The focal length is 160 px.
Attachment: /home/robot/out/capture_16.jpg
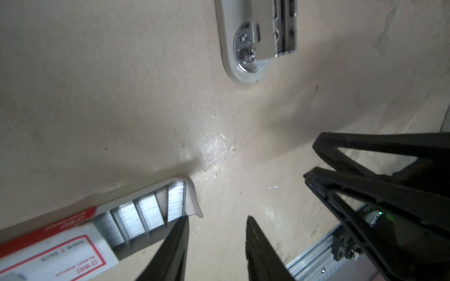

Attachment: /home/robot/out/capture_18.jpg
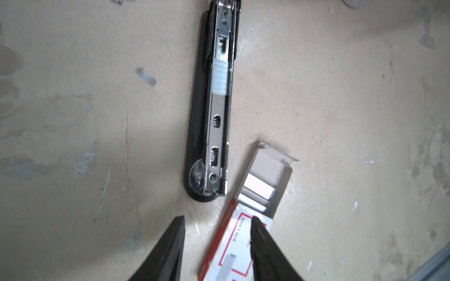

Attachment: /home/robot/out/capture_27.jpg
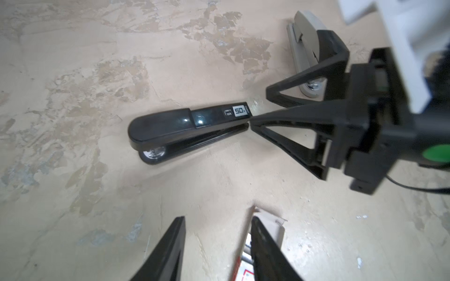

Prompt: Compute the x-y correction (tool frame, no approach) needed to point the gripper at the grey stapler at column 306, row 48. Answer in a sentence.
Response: Lining up the fingers on the grey stapler at column 306, row 48 means moving them 16.3 cm to the right and 9.2 cm up.

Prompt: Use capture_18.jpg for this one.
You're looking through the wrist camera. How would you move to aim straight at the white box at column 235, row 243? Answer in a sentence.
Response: Pointing the fingers straight at the white box at column 235, row 243 calls for a shift of 1.7 cm to the right and 4.5 cm down.

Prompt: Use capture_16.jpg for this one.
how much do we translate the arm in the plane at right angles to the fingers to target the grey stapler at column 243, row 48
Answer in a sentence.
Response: The sideways and vertical offset from the gripper's axis to the grey stapler at column 243, row 48 is 1.9 cm to the right and 8.9 cm up.

